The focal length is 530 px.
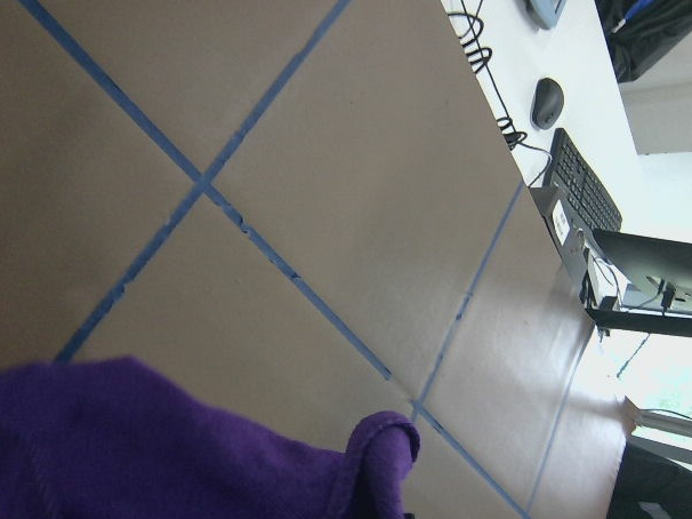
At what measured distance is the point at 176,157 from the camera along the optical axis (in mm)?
424

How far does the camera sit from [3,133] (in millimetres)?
340

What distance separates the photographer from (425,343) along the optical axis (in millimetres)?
675

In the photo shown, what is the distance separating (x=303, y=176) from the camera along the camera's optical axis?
1.699 ft

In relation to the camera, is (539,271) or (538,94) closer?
(539,271)

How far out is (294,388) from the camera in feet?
1.720

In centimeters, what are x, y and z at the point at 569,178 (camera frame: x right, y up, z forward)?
(49.2, 17.8, 116.8)

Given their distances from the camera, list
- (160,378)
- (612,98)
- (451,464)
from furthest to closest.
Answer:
(612,98)
(451,464)
(160,378)

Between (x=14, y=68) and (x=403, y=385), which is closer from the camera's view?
(x=14, y=68)

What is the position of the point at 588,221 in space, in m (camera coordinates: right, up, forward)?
(0.577, 0.091, 1.259)

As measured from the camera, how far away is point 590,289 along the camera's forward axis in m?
1.217

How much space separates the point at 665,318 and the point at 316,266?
86.4 cm

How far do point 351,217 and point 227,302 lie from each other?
170 millimetres

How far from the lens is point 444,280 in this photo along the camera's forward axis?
699 mm

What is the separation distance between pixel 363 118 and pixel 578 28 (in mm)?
874

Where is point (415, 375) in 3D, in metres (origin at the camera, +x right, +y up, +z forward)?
(0.086, -0.145, 0.663)

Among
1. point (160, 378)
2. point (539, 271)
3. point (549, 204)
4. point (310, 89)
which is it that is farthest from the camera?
point (549, 204)

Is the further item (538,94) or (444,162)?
(538,94)

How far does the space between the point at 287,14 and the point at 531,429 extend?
0.759m

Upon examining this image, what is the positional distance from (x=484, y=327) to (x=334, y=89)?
1.380ft

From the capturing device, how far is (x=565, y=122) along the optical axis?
116.5 centimetres

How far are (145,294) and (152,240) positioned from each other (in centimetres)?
4.2

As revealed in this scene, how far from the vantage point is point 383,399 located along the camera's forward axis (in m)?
0.622
